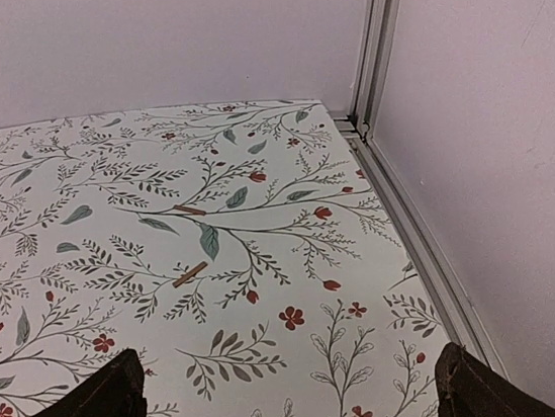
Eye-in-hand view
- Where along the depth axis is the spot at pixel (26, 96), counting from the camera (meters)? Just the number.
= 0.371
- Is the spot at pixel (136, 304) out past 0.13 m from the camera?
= yep
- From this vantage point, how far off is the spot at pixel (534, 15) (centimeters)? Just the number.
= 16.7
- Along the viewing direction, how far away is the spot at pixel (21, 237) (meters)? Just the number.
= 0.253
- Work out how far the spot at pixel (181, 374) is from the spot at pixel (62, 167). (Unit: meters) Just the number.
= 0.269
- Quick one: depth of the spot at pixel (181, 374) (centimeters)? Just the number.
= 18.7
